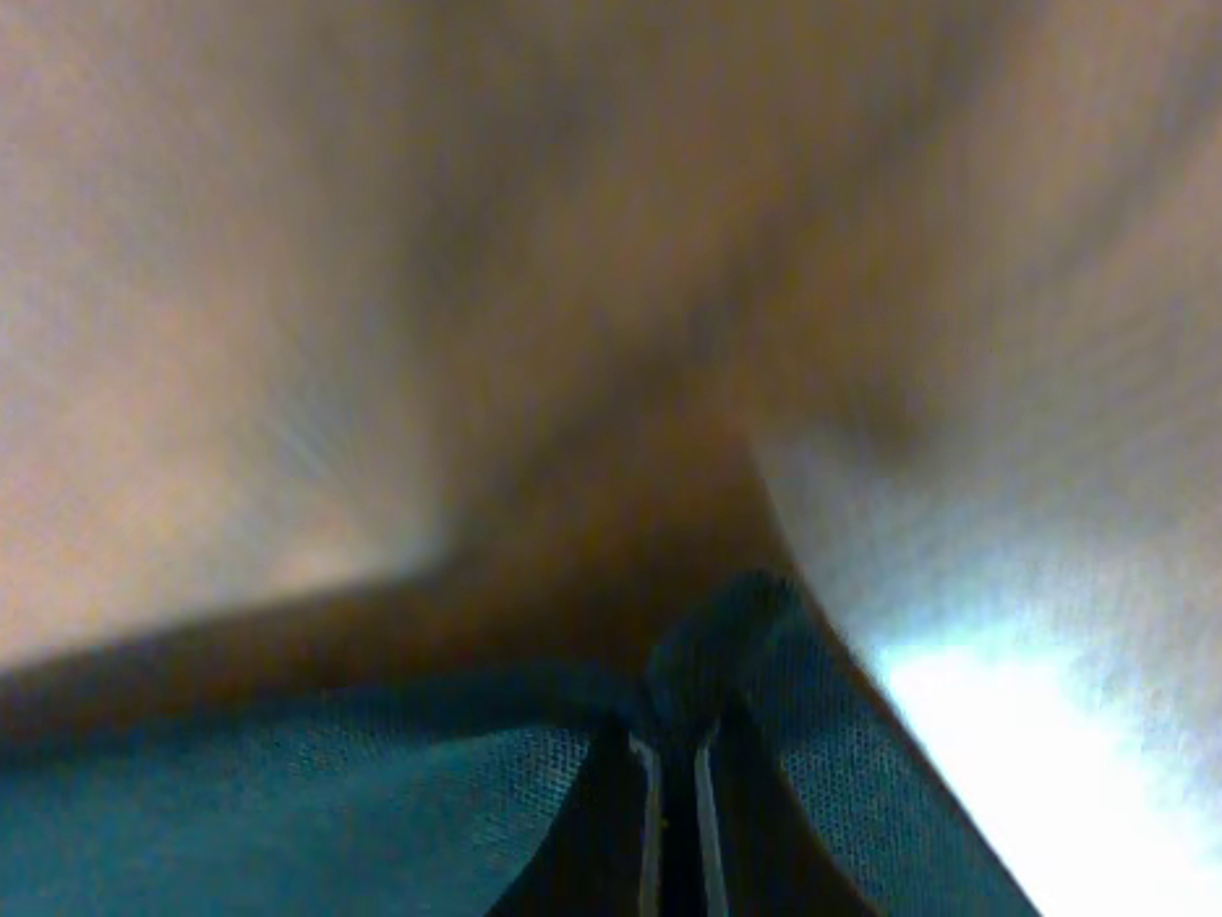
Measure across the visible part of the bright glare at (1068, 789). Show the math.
Actual size ≈ 2.3 cm
Opposite edges: (992, 845), (1136, 741)
Size in pixels = √((1136 - 992)² + (845 - 741)²) = 178 px
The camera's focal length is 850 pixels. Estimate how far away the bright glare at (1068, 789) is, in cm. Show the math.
Distance = focal length × actual size / size in pixels = 850 × 2.3 / 178 = 11.0 cm
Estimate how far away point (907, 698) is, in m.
0.105
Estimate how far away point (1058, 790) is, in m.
0.107
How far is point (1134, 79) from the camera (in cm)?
8.3
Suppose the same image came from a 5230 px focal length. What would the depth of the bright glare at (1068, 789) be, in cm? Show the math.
Distance = focal length × actual size / size in pixels = 5230 × 2.3 / 178 = 67.6 cm
